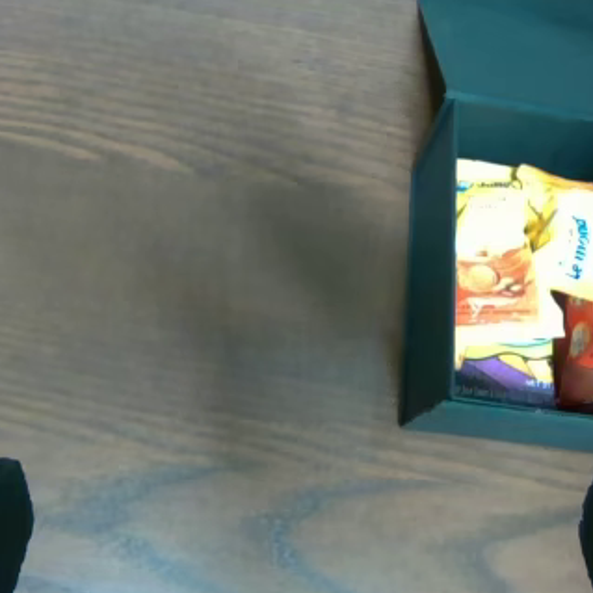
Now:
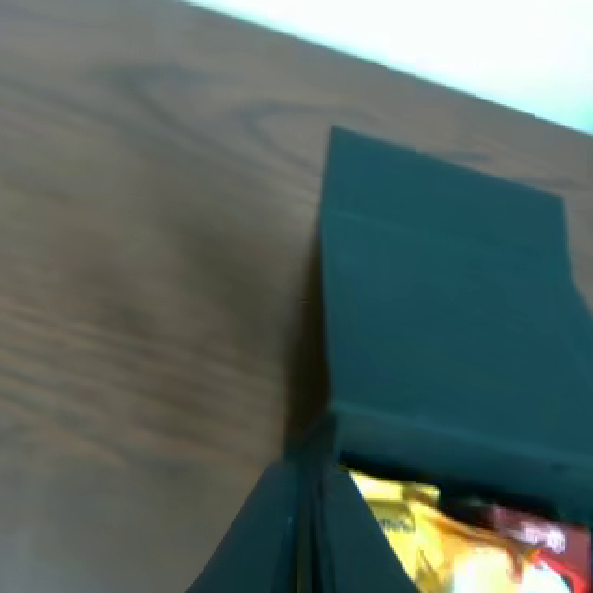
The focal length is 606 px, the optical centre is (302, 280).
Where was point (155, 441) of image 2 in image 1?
[318, 171]
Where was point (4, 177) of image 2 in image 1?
[174, 3]
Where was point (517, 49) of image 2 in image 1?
out of view
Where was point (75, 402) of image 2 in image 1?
[256, 148]
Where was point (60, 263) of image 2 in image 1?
[227, 57]
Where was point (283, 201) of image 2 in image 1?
[391, 0]
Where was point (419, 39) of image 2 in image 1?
out of view
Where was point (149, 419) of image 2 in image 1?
[311, 157]
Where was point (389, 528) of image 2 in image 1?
[508, 187]
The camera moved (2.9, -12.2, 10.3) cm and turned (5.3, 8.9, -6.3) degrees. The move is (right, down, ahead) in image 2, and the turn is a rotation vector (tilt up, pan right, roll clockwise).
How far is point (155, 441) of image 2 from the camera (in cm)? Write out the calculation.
Match in image 1: (318, 171)
Lens distortion: small
With the camera's turn undone = (318, 171) rotated by (-5.3, -8.9, 6.3) degrees = (233, 225)
Disparity in y = 225 - 441 = -216 px
Pixels from centre = 225 - 280 = -55 px
Depth = (focal length × move down - pixels from centre × move ahead) / disparity = (606 × (-12.2) - (-55) × 10.3) / (-216) = (-7393.2 - (-566.5)) / (-216) = -6826.7 / (-216) = 31.6 cm
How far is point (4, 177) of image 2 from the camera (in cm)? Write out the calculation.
Match in image 1: (174, 3)
Lens distortion: small
With the camera's turn undone = (174, 3) rotated by (-5.3, -8.9, 6.3) degrees = (108, 41)
Disparity in y = 41 - 177 = -136 px
Pixels from centre = 41 - 280 = -239 px
Depth = (focal length × move down - pixels from centre × move ahead) / disparity = (606 × (-12.2) - (-239) × 10.3) / (-136) = (-7393.2 - (-2461.7)) / (-136) = -4931.5 / (-136) = 36.3 cm
